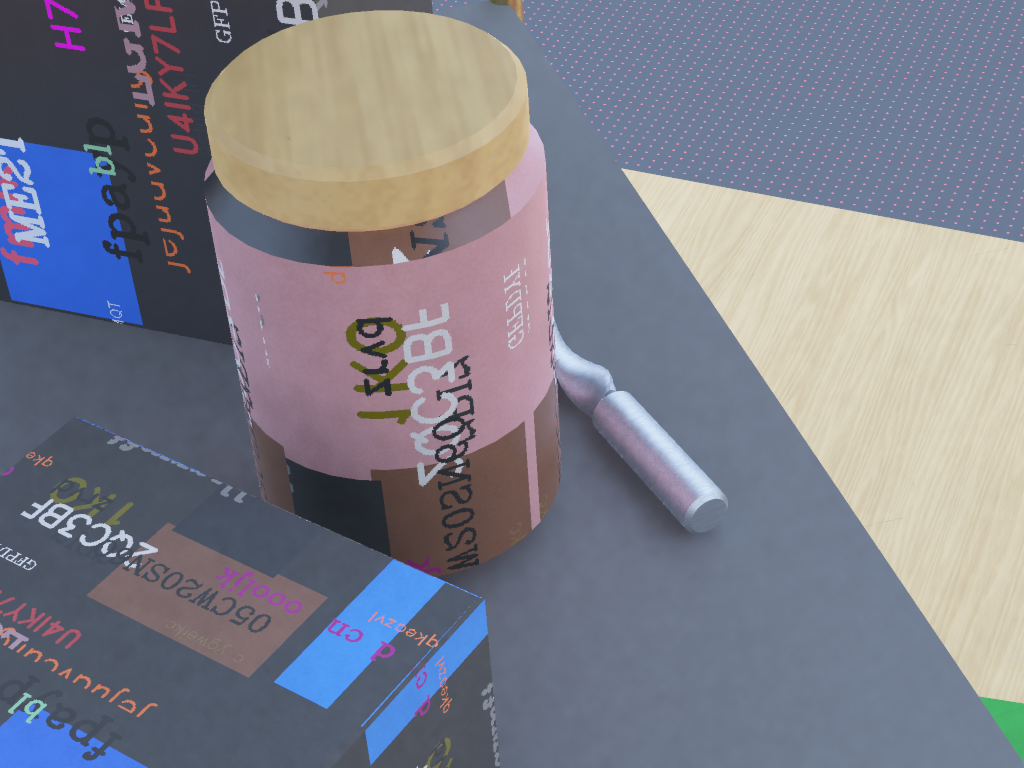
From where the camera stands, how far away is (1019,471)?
0.884 meters

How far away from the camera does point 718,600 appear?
16.78 inches

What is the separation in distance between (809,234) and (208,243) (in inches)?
23.82

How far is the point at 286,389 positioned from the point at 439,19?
0.282ft

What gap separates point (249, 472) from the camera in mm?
469

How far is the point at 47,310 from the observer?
526 millimetres

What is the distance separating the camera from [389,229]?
0.374 metres

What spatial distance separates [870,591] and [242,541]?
148 millimetres

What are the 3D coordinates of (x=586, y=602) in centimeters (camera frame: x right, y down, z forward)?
(1.7, 4.9, 42.8)

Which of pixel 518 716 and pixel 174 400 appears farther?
pixel 174 400

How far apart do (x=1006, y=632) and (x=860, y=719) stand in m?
0.433

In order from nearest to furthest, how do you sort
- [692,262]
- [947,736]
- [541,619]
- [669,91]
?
[947,736]
[541,619]
[692,262]
[669,91]

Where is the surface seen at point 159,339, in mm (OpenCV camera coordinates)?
(-95, -12, 513)

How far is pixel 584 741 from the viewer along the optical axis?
0.397 metres

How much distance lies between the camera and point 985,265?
1009 millimetres

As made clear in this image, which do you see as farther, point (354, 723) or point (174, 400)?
point (174, 400)

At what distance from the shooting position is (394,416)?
15.66 inches
